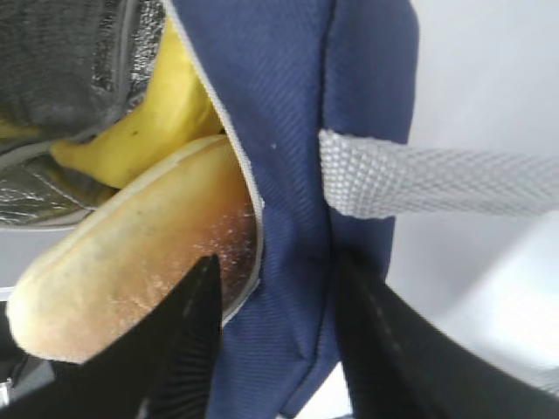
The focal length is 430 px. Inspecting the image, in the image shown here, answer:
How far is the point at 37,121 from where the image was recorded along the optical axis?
0.240 meters

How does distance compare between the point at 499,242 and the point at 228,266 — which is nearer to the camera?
the point at 228,266

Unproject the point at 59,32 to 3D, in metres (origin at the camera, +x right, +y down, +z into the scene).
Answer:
(-0.129, -0.094, 0.252)

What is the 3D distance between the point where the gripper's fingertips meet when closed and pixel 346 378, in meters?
0.030

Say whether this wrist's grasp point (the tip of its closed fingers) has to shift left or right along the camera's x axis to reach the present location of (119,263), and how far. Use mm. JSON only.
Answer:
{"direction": "left", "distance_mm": 56}

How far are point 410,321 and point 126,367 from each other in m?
0.052

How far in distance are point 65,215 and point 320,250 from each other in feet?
0.500

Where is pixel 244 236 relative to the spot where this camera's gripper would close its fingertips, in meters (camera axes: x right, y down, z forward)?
(-0.012, -0.009, 0.037)

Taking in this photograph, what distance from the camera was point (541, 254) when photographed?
0.183 m

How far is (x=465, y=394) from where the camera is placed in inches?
2.37

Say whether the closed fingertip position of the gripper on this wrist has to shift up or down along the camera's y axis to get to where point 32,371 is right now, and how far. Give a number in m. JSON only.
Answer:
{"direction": "down", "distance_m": 0.199}

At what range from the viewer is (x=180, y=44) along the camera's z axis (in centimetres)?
18.0

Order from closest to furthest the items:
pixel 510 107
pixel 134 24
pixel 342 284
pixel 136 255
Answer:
pixel 342 284
pixel 136 255
pixel 510 107
pixel 134 24

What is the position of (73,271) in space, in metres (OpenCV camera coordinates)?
(-0.074, 0.028, 0.154)

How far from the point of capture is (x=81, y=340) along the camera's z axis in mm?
156

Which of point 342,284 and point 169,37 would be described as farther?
point 169,37

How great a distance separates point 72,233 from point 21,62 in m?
0.127

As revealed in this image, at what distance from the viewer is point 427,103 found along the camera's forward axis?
22.2cm

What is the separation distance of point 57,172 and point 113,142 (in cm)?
4.8

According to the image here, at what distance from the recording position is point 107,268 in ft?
0.500

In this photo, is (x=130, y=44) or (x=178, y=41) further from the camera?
(x=130, y=44)

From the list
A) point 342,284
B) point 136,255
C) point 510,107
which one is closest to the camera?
point 342,284

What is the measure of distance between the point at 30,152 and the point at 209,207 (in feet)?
0.429

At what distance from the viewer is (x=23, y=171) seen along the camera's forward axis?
0.716ft

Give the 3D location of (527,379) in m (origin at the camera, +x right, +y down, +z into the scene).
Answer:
(0.105, 0.079, 0.184)

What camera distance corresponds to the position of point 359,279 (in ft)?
0.327
